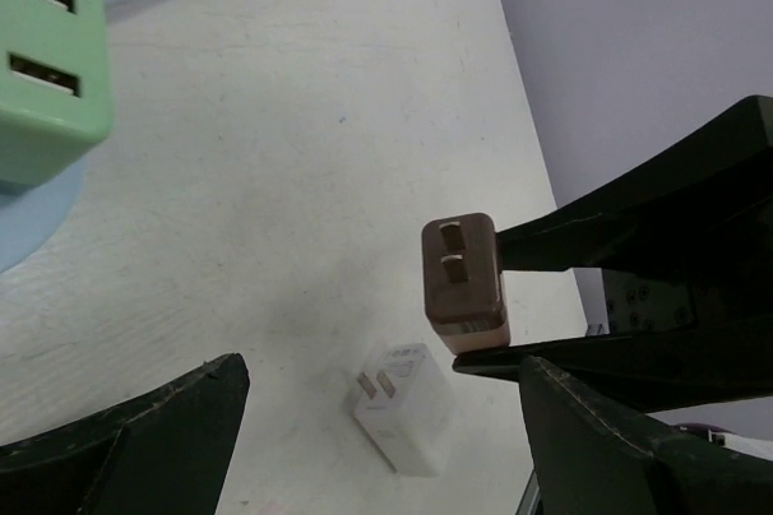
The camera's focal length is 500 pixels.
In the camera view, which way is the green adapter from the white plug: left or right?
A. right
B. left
B
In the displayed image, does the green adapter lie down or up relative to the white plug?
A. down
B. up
B
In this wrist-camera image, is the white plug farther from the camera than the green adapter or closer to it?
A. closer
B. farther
B
